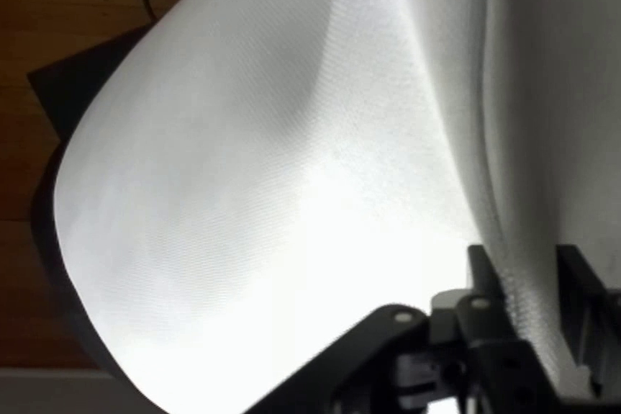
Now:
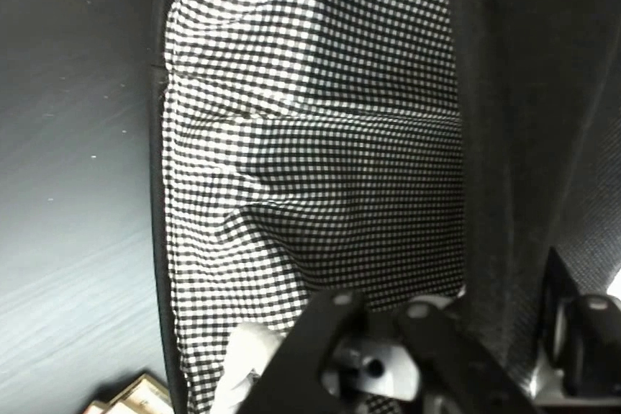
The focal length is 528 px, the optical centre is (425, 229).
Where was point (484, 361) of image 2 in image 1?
on the gripper
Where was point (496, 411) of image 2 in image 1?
on the gripper
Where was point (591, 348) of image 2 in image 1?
on the gripper
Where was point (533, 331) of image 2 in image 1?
on the gripper
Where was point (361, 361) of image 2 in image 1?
on the gripper
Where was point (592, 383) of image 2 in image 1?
on the gripper
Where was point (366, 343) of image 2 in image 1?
on the gripper
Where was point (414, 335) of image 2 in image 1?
on the gripper
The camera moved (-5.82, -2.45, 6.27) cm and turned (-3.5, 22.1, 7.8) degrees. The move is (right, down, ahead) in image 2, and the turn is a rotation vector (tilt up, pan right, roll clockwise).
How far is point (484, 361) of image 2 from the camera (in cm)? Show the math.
In image 1: it moves with the camera, so can't triangulate
Depth ~ 10.2 cm
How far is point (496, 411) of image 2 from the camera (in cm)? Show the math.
In image 1: it moves with the camera, so can't triangulate
Depth ~ 8.5 cm
